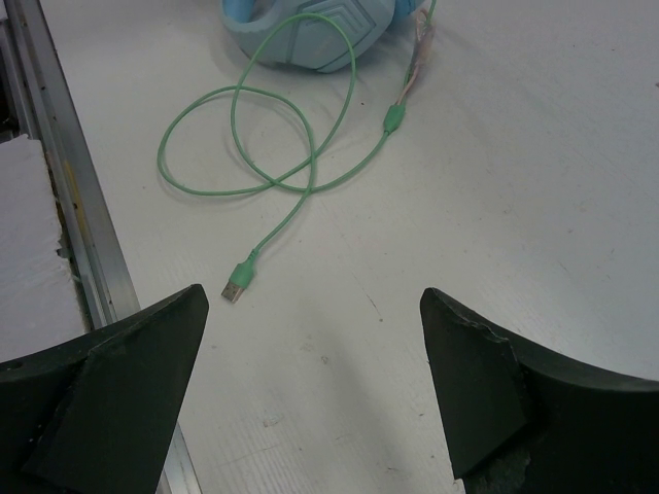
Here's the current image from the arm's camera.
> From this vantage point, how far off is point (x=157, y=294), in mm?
Around 313 mm
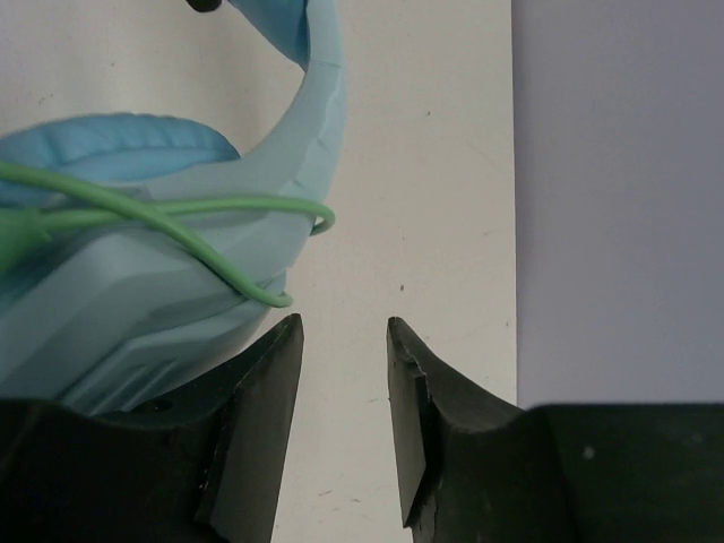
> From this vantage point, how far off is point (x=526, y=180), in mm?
Around 615 mm
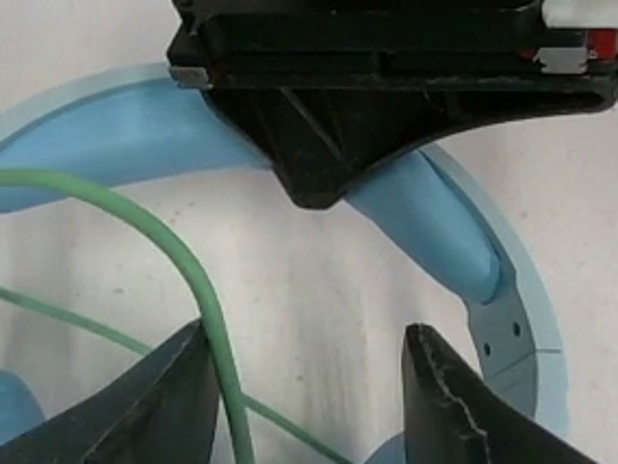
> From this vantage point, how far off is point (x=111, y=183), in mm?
Around 237 mm
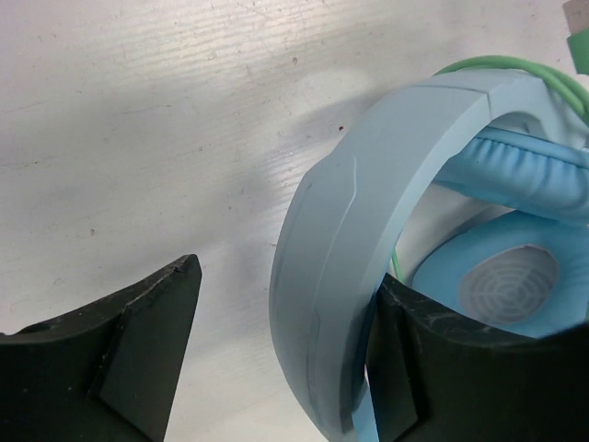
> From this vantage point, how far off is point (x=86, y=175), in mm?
Around 170 mm
